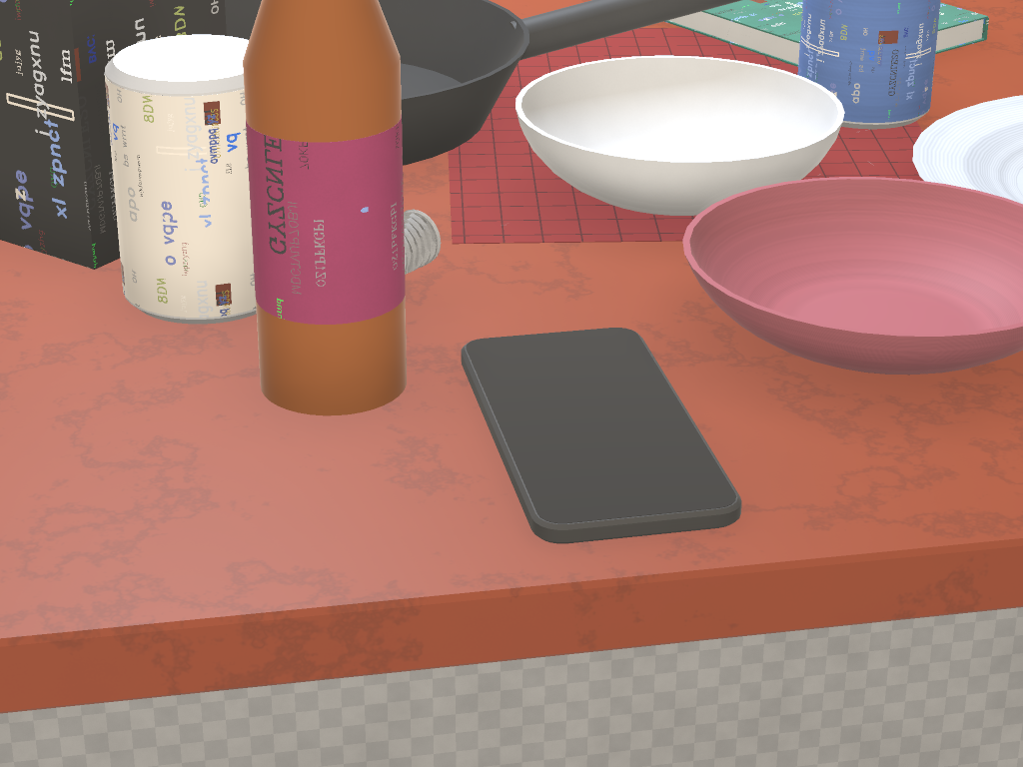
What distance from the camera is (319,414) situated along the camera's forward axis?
0.835 metres

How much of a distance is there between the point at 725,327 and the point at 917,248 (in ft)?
0.355

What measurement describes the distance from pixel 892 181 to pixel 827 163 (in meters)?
0.132

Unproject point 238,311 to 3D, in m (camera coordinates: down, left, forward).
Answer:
(-0.031, 0.119, 0.910)

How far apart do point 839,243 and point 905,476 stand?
19.5 cm

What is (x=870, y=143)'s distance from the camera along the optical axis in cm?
112.2

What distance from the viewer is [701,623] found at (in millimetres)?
738

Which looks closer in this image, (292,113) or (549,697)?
(292,113)

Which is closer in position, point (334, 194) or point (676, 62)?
point (334, 194)

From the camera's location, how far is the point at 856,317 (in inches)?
35.90

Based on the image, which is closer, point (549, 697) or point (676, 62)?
point (676, 62)

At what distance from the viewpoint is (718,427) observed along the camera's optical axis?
826 mm

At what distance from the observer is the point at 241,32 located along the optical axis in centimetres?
123.0

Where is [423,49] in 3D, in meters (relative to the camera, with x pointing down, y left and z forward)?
(-0.195, 0.052, 1.224)

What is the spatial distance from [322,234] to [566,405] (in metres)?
0.118

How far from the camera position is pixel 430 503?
30.37 inches

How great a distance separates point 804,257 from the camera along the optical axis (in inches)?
37.46

